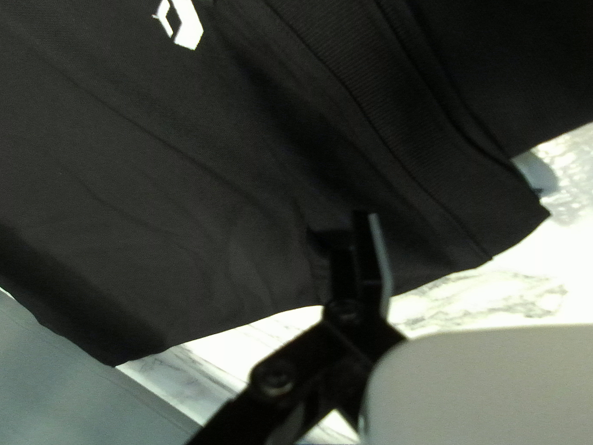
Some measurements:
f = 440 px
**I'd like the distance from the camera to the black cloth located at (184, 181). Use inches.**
9.7 inches

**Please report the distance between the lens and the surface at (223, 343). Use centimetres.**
39.3 centimetres

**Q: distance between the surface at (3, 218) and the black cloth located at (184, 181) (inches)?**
9.4 inches

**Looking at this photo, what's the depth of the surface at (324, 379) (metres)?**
0.096 metres

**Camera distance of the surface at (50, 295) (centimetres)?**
48.0 centimetres

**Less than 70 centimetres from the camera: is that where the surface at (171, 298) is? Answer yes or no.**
Yes

